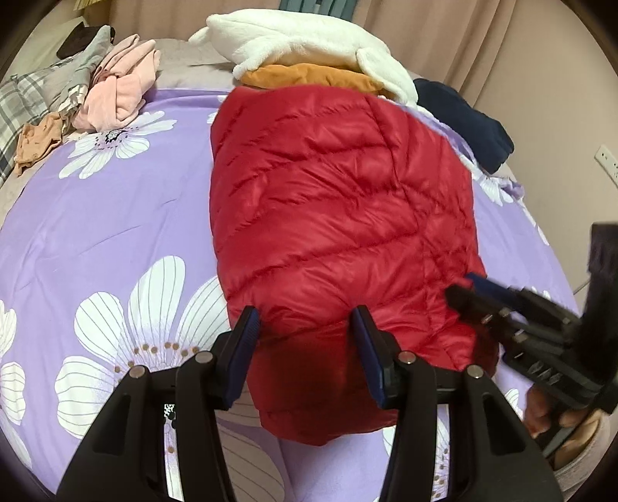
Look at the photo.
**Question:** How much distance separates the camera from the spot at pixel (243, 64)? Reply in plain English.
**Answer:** Looks like 34.2 cm.

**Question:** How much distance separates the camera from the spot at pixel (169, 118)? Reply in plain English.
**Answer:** Looks like 36.6 cm.

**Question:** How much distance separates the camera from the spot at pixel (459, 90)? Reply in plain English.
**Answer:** Looks like 96.8 cm.

